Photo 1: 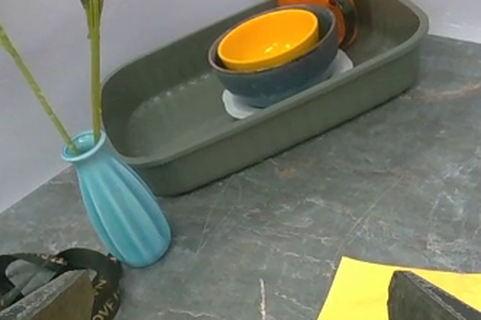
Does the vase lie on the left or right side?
left

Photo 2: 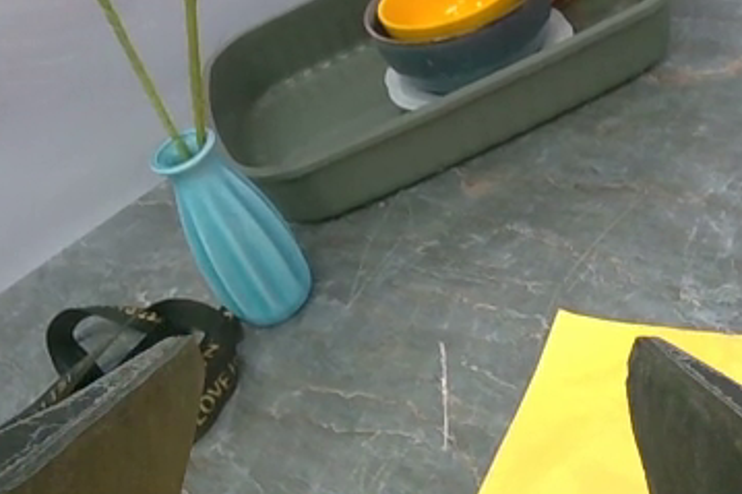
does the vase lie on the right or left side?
left

